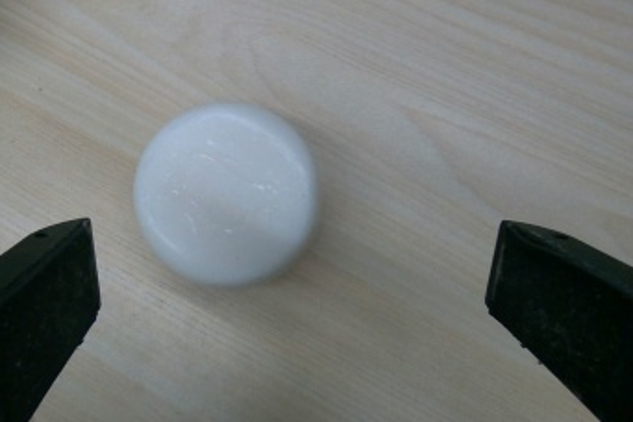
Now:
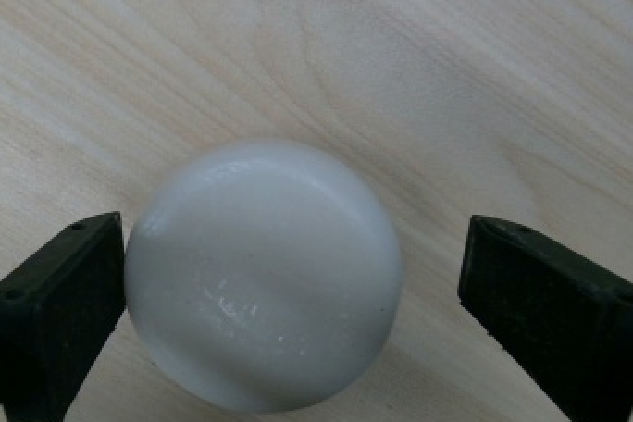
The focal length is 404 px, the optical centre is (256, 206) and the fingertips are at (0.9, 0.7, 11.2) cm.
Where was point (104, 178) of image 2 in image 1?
[125, 161]
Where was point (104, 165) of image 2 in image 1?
[126, 153]
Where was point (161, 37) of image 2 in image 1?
[162, 68]
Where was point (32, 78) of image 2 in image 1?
[81, 102]
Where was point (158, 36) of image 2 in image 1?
[159, 67]
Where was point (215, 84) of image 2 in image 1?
[199, 93]
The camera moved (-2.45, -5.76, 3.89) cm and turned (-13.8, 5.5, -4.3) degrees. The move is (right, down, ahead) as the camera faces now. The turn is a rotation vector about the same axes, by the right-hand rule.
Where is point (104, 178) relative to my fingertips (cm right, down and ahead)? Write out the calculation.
Match in image 1: (125, 161)
Lens distortion: small
Without the rotation = (125, 161) rotated by (13.8, -5.5, 4.3) degrees = (79, 41)
Shift in y = 41 − 178 = -137 px
Pixels from centre = 41 − 206 = -165 px
Depth = (focal length × move down − pixels from centre × move ahead) / shift = (404 × (-5.76) − (-165) × 3.89) / (-137) = (-2327.04 − (-641.85)) / (-137) = -1685.19 / (-137) = 12.3 cm
Right of the camera = (x − centre x) × depth / focal length = (104 − 256) × 12.3 / 404 = -4.6 cm
Down from the camera = (y − centre y) × depth / focal length = (178 − 206) × 12.3 / 404 = -0.9 cm
From the fingertips = (right, down, depth) − fingertips = (-4.6, -0.9, 12.3) − (0.9, 0.7, 11.2) = (-5.5, -1.6, 1.1) cm
Would the fingertips close on that exact spot? no
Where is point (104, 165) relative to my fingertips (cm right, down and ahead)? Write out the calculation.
Match in image 1: (126, 153)
Lens distortion: small
Without the rotation = (126, 153) rotated by (13.8, -5.5, 4.3) degrees = (80, 32)
Shift in y = 32 − 165 = -133 px
Pixels from centre = 32 − 206 = -174 px
Depth = (focal length × move down − pixels from centre × move ahead) / shift = (404 × (-5.76) − (-174) × 3.89) / (-133) = (-2327.04 − (-676.86)) / (-133) = -1650.18 / (-133) = 12.4 cm
Right of the camera = (x − centre x) × depth / focal length = (104 − 256) × 12.4 / 404 = -4.7 cm
Down from the camera = (y − centre y) × depth / focal length = (165 − 206) × 12.4 / 404 = -1.3 cm
From the fingertips = (right, down, depth) − fingertips = (-4.7, -1.3, 12.4) − (0.9, 0.7, 11.2) = (-5.6, -2.0, 1.2) cm
Would the fingertips close on that exact spot? no
